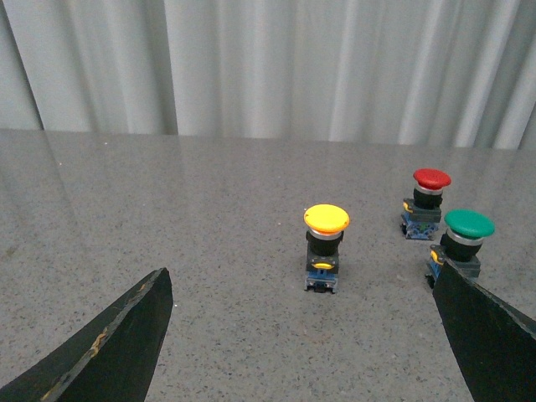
Moving from the yellow button at (x=324, y=218) to the red button at (x=432, y=179), does the horizontal pixel coordinate increase? yes
If a laser pointer's dot moved from the red button at (x=432, y=179) to the yellow button at (x=324, y=218) on a screen displaying this picture, would it travel right or left? left
